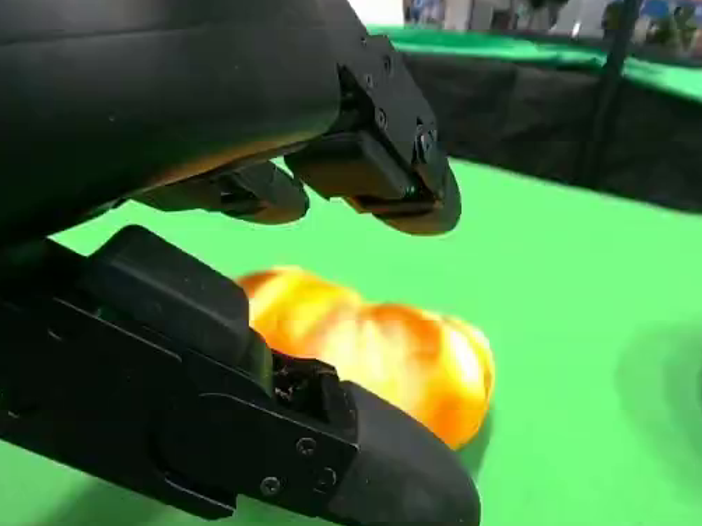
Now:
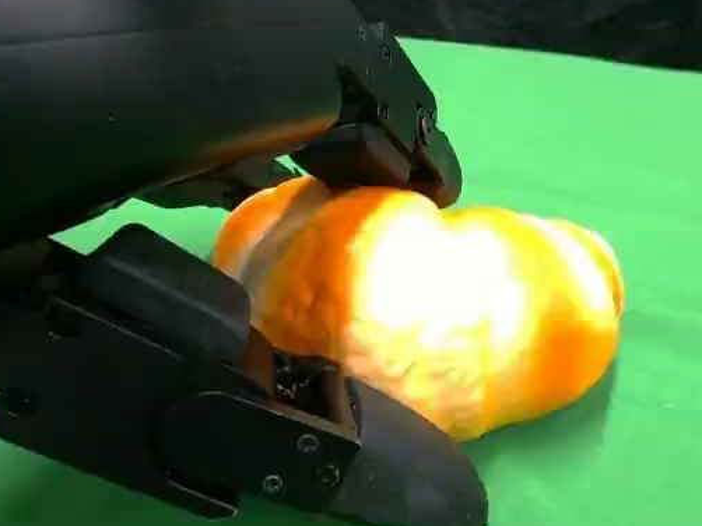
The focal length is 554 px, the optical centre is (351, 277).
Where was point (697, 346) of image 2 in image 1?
[549, 416]
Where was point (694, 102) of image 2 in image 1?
[579, 218]
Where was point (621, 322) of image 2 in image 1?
[491, 398]
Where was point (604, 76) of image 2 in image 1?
[511, 189]
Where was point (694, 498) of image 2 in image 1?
[531, 523]
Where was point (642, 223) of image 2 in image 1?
[523, 319]
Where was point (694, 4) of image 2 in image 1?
[589, 129]
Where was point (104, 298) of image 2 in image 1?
on the gripper
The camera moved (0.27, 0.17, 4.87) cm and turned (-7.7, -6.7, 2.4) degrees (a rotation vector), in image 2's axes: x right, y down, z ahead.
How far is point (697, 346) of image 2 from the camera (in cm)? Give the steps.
Match in image 1: (549, 416)
Lens distortion: small
With the camera's turn undone = (549, 416) rotated by (7.7, 6.7, -2.4) degrees = (624, 334)
Disparity in x = 624 - 697 = -73 px
Pixels from centre = 624 - 351 = 273 px
Depth = (focal length * move right - pixels from centre * move ahead) / disparity = (554 * 0.27 - 273 * 4.87) / (-73) = (149.58 - 1329.51) / (-73) = -1179.93 / (-73) = 16.2 cm
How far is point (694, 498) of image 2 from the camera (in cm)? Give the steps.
Match in image 1: (531, 523)
Lens distortion: small
With the camera's turn undone = (531, 523) rotated by (7.7, 6.7, -2.4) degrees = (604, 438)
Disparity in x = 604 - 694 = -90 px
Pixels from centre = 604 - 351 = 253 px
Depth = (focal length * move right - pixels from centre * move ahead) / disparity = (554 * 0.27 - 253 * 4.87) / (-90) = (149.58 - 1232.11) / (-90) = -1082.53 / (-90) = 12.0 cm
